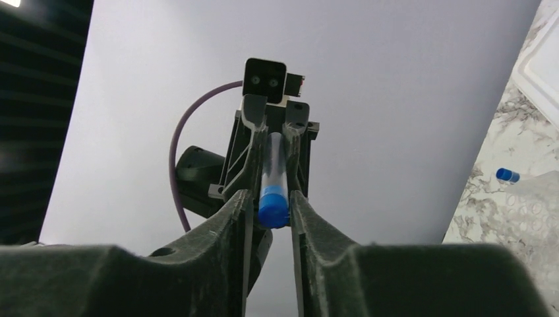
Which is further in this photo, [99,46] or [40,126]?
[40,126]

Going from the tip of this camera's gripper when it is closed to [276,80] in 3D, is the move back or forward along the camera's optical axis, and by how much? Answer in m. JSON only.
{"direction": "forward", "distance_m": 0.137}

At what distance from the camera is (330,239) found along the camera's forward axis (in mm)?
83

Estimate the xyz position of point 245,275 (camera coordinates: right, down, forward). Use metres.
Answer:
(-0.015, 0.049, 0.121)

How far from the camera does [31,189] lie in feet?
5.830

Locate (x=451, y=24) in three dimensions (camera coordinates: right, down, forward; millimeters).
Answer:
(340, -271, 564)

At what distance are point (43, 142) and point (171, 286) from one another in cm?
225.5

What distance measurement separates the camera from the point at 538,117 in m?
0.408

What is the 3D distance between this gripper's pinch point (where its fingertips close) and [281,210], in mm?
30

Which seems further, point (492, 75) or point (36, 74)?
point (36, 74)

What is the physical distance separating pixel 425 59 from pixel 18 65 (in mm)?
1986

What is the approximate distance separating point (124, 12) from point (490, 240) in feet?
2.820

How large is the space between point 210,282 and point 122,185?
0.744 m

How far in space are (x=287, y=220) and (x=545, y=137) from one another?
1.462 ft

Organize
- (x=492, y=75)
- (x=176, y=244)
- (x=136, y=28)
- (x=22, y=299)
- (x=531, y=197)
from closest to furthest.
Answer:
(x=22, y=299) < (x=176, y=244) < (x=531, y=197) < (x=492, y=75) < (x=136, y=28)

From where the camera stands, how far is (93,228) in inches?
28.74

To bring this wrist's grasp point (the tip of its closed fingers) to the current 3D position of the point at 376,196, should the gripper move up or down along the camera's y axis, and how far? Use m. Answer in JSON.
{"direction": "down", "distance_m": 0.059}

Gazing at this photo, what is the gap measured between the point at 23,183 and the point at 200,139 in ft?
5.792

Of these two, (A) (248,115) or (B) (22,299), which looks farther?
(A) (248,115)

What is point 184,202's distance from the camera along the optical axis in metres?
0.326

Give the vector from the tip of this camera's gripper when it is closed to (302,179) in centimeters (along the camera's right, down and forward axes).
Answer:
(2.1, -0.4, 6.8)

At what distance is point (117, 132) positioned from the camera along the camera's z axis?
695mm

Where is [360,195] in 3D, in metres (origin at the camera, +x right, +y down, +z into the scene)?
(0.175, 0.076, 0.625)

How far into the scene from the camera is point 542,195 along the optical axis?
0.358 m

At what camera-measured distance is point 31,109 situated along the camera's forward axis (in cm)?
164.3

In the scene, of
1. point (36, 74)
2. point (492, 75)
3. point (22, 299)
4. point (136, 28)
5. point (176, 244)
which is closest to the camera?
point (22, 299)

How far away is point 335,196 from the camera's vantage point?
63.4 cm
